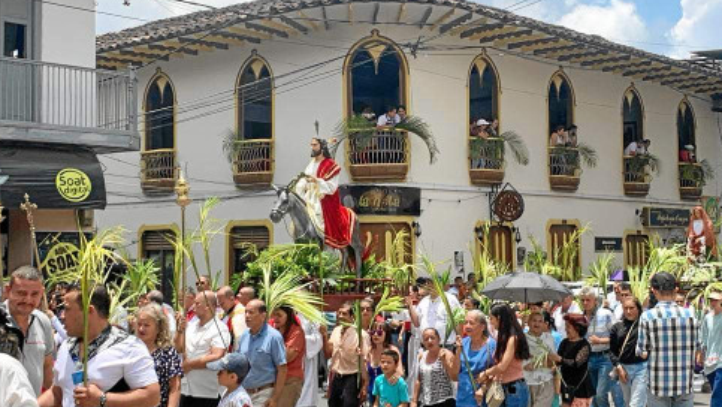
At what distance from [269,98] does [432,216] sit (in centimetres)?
470

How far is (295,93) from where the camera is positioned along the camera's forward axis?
955 inches

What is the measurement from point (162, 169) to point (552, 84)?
10121mm

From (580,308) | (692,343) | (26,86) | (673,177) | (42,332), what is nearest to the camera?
(42,332)

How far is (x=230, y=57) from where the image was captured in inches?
1003

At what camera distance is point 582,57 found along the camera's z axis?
27388mm

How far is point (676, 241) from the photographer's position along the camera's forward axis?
3046cm

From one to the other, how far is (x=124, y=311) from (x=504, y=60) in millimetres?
18122

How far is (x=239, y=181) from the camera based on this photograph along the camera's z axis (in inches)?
972

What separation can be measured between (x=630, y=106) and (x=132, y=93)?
16.0m

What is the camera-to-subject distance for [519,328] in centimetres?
914

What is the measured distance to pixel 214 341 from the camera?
948cm

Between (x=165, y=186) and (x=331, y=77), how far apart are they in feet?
18.4

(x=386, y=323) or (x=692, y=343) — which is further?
(x=386, y=323)

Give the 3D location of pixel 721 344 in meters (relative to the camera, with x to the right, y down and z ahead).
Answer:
(4.26, 1.67, 12.58)

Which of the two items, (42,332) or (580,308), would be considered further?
(580,308)

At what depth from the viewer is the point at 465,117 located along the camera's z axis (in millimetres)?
24674

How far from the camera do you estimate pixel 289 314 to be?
970 centimetres

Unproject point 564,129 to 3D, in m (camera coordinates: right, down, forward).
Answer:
(5.21, -1.90, 27.29)

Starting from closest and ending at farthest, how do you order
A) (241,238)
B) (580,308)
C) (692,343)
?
1. (692,343)
2. (580,308)
3. (241,238)

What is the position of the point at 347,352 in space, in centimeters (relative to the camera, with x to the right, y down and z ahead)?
(-13, 145, 1050)

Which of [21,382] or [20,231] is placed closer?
[21,382]

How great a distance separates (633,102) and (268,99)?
36.2 feet
